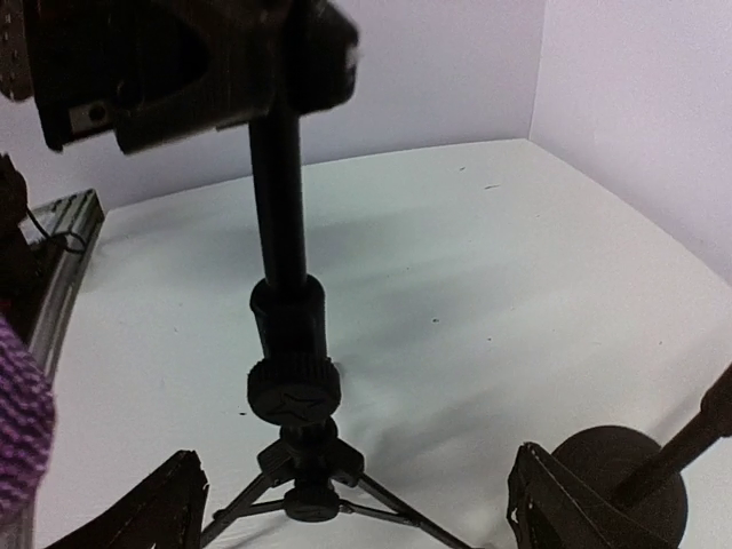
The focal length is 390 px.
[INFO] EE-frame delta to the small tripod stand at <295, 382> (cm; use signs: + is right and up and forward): (-1.5, +2.2, +1.3)
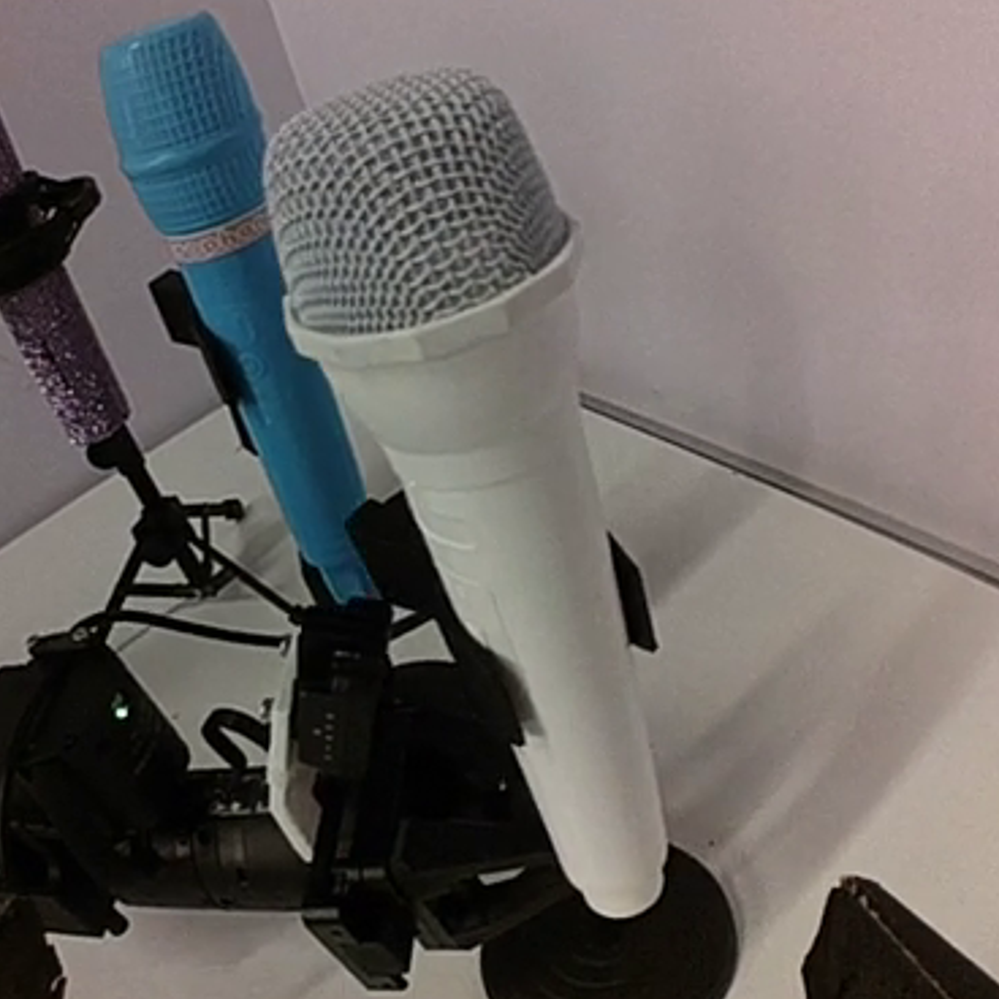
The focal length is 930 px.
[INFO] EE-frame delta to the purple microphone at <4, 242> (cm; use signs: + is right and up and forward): (-19.1, +1.5, +33.4)
